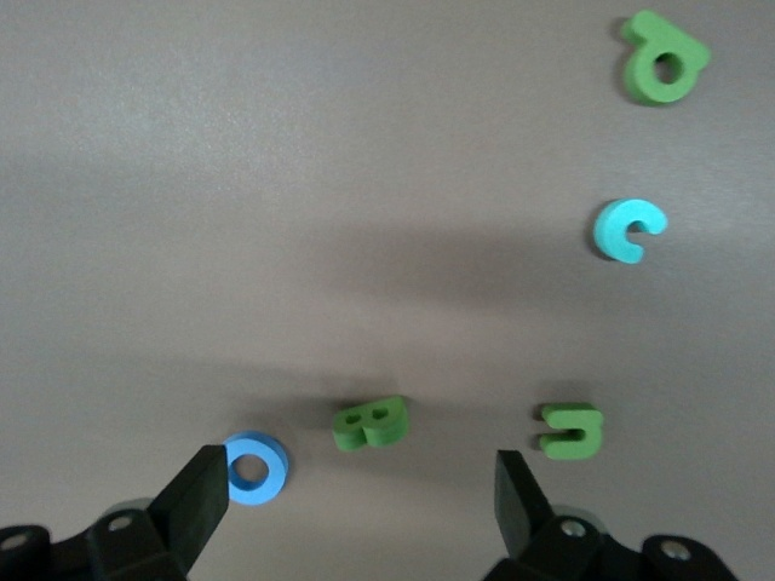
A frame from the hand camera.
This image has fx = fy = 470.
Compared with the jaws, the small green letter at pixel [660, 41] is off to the right.
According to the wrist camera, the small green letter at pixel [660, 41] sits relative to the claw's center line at 6.1 inches up.
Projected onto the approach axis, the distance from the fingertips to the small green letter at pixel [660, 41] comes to 0.8 inches.
